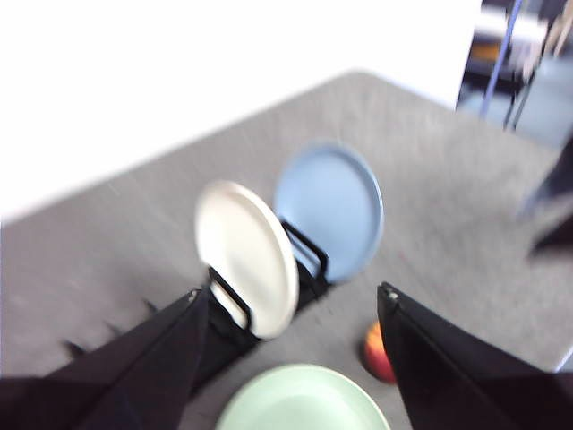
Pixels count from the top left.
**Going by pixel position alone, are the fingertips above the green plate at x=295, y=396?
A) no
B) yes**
B)

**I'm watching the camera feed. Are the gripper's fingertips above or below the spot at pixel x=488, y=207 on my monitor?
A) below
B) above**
A)

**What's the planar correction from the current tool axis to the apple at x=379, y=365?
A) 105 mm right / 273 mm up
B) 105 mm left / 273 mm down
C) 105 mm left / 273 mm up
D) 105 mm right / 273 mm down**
D)

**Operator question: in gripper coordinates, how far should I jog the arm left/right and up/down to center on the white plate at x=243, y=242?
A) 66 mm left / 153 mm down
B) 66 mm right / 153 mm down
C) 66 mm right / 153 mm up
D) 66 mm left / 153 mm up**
A)

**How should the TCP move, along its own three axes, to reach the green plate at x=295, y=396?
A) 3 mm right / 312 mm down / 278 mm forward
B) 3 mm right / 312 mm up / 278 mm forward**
A)

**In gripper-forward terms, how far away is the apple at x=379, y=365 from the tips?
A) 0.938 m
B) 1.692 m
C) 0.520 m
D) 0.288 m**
D)

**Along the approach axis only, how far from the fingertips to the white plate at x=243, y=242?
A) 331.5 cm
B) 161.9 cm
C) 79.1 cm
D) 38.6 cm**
D)

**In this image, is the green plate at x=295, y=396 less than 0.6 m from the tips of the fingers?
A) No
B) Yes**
B)

